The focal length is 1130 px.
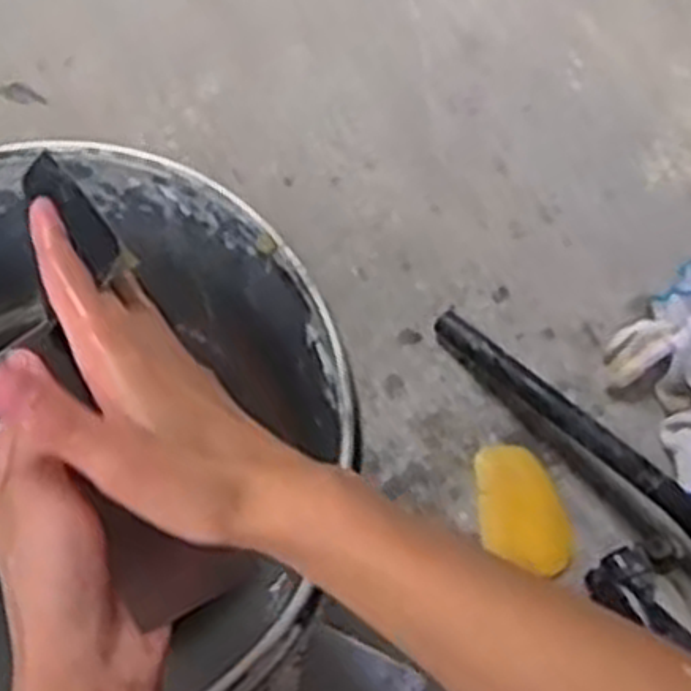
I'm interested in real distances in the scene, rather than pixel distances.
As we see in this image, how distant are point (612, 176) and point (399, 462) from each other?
320 mm

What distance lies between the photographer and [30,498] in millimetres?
397

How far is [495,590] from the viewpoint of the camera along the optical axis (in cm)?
42.2

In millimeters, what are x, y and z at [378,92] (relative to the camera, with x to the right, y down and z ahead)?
(29, -228, 1016)

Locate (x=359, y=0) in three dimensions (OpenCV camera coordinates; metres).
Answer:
(0.013, -0.319, 1.039)

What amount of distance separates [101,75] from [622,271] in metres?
0.482

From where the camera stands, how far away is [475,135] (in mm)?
1011

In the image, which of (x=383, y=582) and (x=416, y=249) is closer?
(x=383, y=582)

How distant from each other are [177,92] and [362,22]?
7.22 inches

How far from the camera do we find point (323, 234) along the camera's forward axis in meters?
0.957

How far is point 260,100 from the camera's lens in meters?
0.996

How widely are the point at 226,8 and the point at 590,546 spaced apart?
1.840 feet

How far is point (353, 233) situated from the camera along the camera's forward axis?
3.152 feet

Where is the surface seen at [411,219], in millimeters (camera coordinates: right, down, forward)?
(55, -109, 975)

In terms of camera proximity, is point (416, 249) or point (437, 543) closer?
point (437, 543)

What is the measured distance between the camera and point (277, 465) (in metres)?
0.434

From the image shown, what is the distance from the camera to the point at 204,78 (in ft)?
3.277

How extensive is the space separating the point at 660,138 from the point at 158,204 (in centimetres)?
56.4

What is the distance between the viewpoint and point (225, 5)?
1030mm

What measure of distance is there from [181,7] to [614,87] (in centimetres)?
39.7
